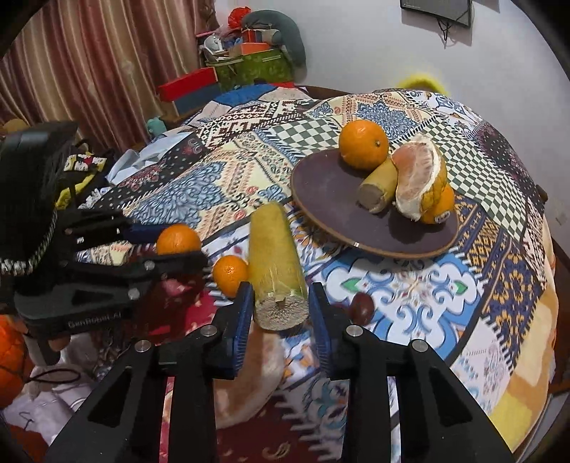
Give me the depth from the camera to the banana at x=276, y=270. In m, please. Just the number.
0.134

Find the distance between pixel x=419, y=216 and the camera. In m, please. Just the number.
0.146

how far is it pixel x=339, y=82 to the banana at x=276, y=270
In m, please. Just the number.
1.602

